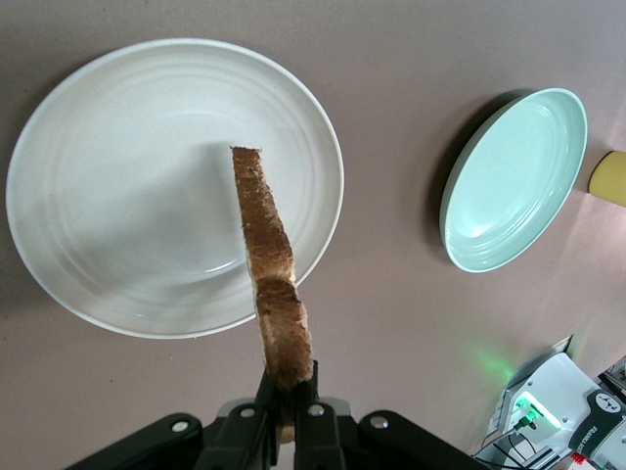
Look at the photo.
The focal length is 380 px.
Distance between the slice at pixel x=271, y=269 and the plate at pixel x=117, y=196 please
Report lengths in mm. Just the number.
136
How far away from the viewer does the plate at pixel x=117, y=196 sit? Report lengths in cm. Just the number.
22.0
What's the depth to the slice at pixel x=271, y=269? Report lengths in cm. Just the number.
13.5
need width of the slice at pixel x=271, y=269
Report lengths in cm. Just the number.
1.6
